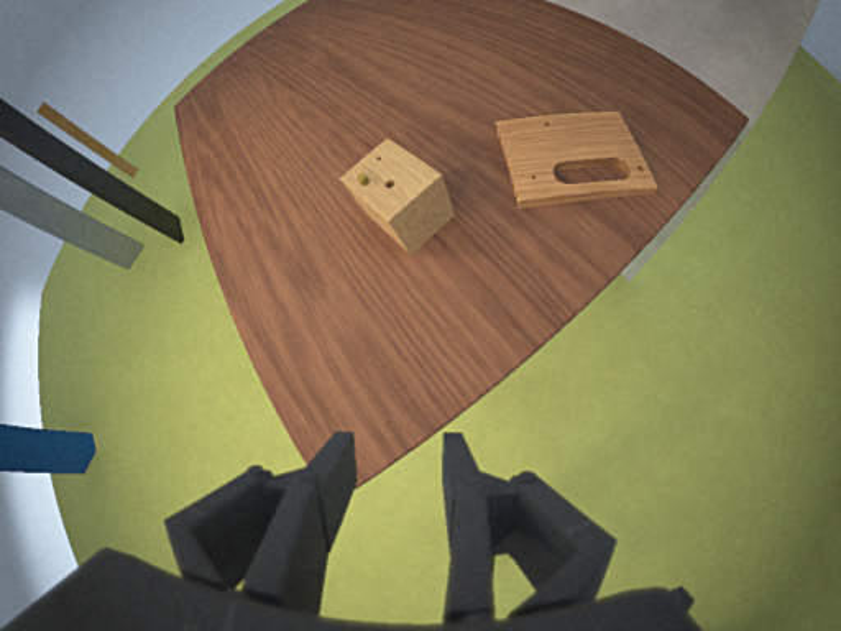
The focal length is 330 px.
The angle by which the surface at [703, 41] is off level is 90°.
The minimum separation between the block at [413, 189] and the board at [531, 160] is 7 cm.
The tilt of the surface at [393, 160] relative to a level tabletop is 0°.
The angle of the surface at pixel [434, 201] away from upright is 0°.
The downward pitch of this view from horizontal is 70°.
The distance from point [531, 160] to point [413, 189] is 14 cm.
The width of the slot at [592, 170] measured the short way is 3 cm.
